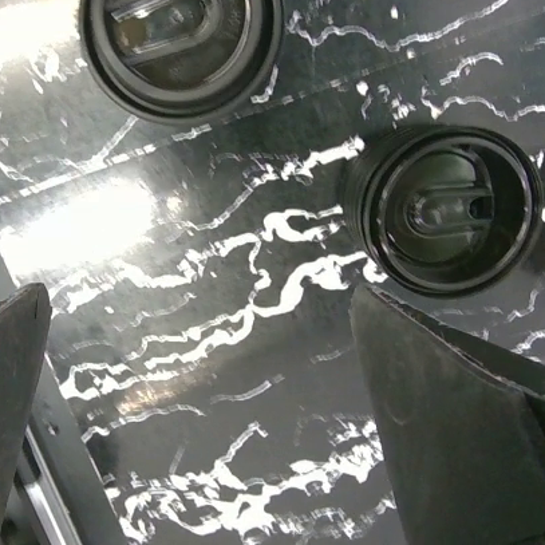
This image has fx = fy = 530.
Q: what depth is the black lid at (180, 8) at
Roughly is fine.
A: I'd say 0.22 meters.
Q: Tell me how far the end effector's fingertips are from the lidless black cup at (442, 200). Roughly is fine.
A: It measures 0.19 meters.
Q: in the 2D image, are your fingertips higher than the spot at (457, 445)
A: Yes.
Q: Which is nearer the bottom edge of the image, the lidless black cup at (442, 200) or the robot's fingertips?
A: The robot's fingertips are closer to the bottom edge than the lidless black cup at (442, 200).
